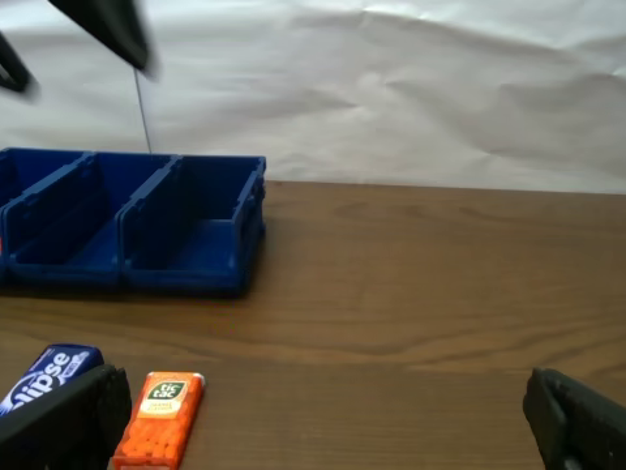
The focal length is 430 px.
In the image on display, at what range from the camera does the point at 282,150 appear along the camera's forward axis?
587mm

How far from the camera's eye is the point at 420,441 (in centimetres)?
26.3

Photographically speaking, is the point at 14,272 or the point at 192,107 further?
the point at 192,107

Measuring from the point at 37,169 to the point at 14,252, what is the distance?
0.16 m

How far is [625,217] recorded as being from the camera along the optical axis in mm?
520

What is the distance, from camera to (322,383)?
30.4cm

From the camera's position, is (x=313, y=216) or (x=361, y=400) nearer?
(x=361, y=400)

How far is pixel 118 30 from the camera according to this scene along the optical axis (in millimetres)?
222

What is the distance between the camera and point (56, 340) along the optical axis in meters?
0.34

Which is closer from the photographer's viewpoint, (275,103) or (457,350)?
(457,350)

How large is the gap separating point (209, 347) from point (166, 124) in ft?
1.19

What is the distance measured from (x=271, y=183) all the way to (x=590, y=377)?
1.435 feet

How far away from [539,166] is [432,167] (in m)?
0.14

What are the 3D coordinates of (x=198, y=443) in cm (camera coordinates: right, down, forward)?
(-7.0, 12.9, 26.5)

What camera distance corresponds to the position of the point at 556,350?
12.92 inches

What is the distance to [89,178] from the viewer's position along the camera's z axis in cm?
46.6

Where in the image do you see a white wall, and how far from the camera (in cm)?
[464, 92], 52.4 cm

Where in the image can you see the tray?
(101, 216)

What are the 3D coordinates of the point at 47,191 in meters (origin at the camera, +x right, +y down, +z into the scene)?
(-0.243, -0.040, 0.401)
